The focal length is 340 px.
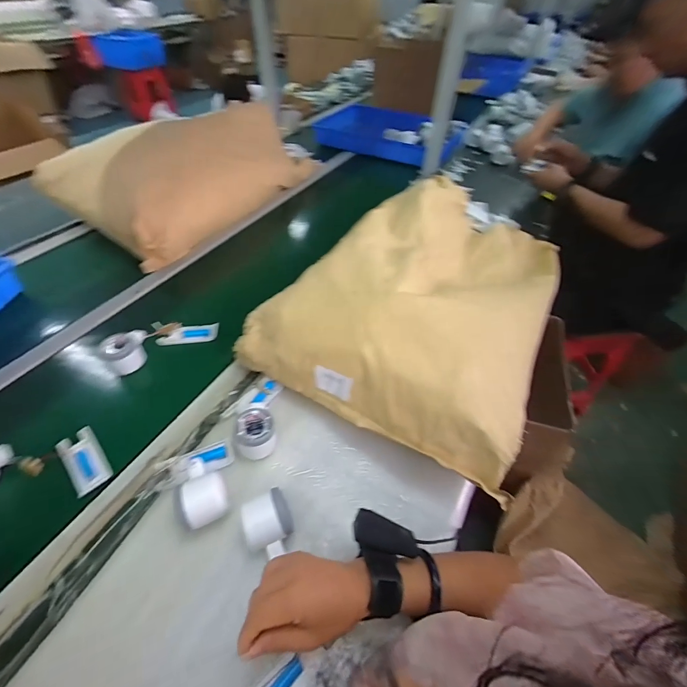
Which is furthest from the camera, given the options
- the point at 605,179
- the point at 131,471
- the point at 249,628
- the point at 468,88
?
the point at 468,88

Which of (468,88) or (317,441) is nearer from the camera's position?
(317,441)

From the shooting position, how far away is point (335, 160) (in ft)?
4.113

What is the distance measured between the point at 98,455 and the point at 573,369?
1783 mm

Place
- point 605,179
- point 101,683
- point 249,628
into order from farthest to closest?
point 605,179
point 101,683
point 249,628

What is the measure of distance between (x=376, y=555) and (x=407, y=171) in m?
1.159

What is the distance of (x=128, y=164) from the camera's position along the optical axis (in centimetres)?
70.3

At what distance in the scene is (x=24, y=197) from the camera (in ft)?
3.427

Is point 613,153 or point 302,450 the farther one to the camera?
point 613,153

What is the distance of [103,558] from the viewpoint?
16.93 inches

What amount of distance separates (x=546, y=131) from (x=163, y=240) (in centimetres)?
143.5

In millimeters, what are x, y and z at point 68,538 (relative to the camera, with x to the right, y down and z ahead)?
(-354, 250, 442)

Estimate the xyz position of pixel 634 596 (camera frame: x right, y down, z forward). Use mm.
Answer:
(955, 828, 1143)

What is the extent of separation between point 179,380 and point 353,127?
1.325 m

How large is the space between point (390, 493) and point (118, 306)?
0.654 metres

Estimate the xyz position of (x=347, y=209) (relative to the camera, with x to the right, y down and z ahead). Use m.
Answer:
(0.014, -0.534, 1.339)

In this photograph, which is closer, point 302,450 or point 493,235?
point 302,450

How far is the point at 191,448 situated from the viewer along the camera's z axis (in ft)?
1.696

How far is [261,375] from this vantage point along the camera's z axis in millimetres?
599

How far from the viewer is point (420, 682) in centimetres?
27.0

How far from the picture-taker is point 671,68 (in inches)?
31.69

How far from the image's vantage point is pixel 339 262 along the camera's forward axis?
1.947 feet

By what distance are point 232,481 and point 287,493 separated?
0.079m
